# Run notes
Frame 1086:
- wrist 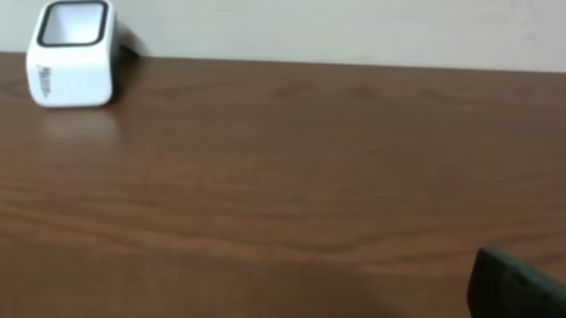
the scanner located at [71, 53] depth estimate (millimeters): 452
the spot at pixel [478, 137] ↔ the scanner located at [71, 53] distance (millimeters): 412
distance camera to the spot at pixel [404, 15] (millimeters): 563
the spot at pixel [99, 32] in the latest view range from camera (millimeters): 480
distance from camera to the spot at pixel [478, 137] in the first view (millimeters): 471
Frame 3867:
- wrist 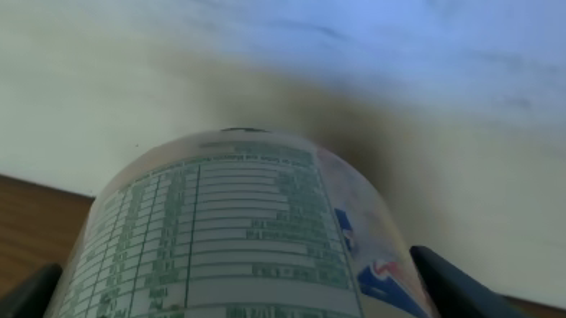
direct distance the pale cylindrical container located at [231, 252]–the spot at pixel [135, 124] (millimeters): 148
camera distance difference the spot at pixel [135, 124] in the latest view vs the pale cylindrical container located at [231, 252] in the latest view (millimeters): 134
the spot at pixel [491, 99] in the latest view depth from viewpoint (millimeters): 163
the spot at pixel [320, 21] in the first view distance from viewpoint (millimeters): 569
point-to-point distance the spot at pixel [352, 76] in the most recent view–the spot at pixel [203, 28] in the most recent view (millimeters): 53
